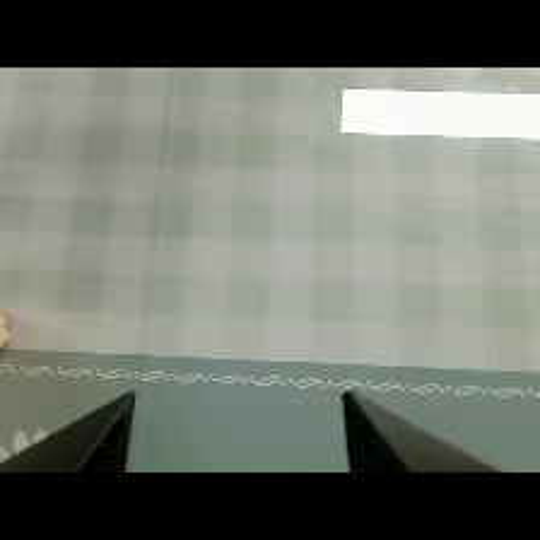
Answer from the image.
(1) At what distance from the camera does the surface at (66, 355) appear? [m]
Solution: 0.524 meters from the camera.
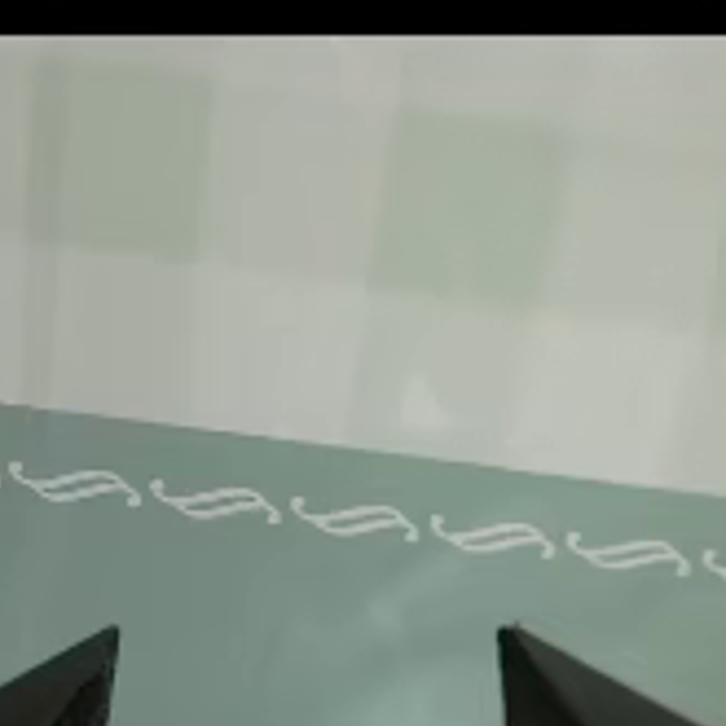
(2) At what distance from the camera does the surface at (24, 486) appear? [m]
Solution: 0.268 meters from the camera.
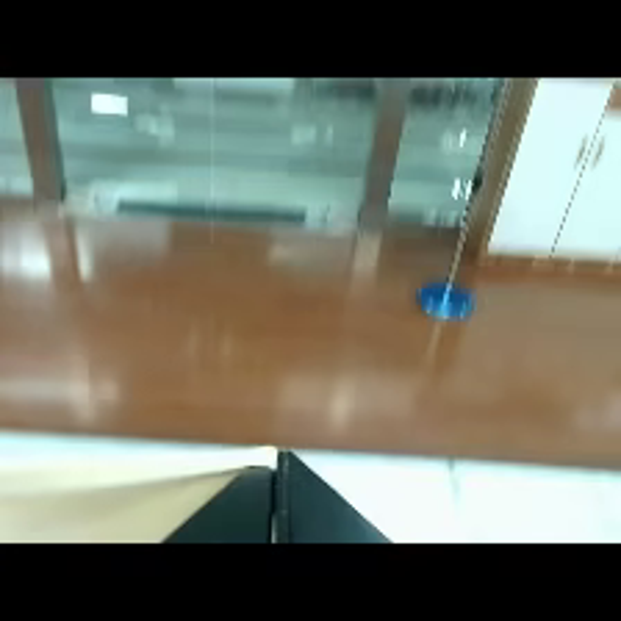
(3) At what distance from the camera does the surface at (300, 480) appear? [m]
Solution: 0.174 meters from the camera.
